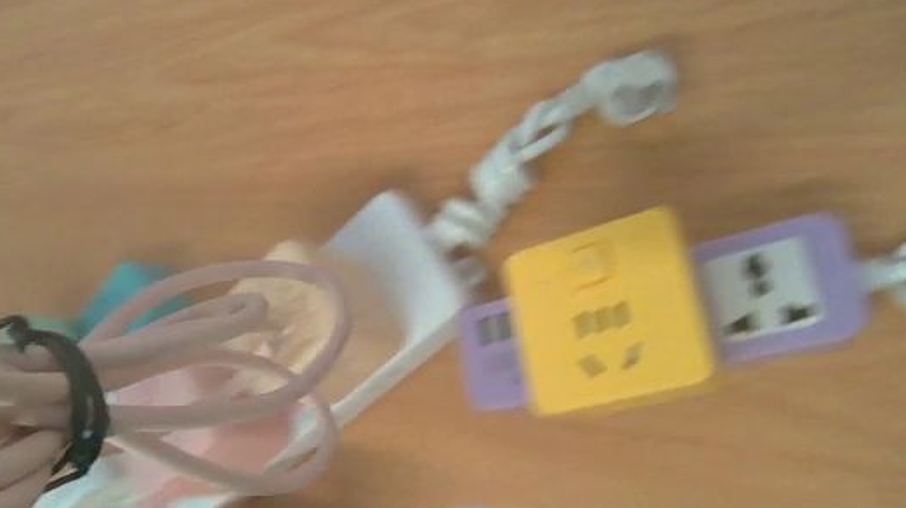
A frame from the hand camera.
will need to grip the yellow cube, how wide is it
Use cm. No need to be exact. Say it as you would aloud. six centimetres
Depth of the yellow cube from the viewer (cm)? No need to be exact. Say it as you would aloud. twenty-two centimetres
